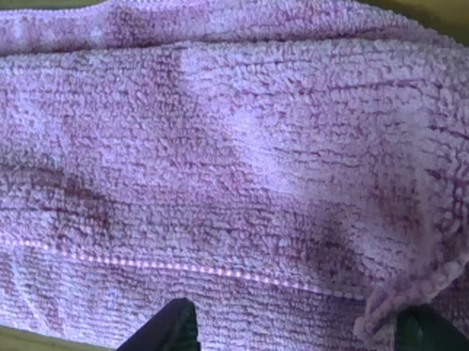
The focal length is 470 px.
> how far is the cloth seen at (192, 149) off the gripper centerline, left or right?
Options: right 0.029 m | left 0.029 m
left 0.029 m
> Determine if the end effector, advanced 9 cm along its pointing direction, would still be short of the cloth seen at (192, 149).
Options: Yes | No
No
